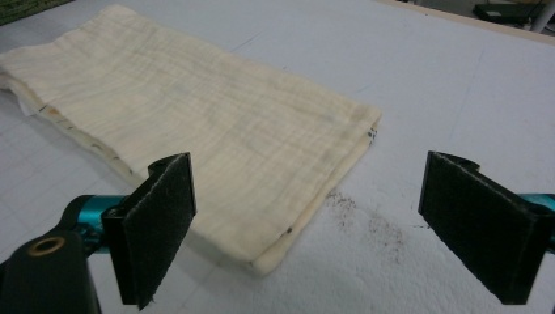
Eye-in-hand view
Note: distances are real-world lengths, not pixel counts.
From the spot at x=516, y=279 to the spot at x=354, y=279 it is 8 cm.
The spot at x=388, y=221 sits 16 cm from the camera.
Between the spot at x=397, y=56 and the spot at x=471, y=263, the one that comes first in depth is the spot at x=471, y=263.
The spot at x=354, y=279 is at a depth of 14 cm.
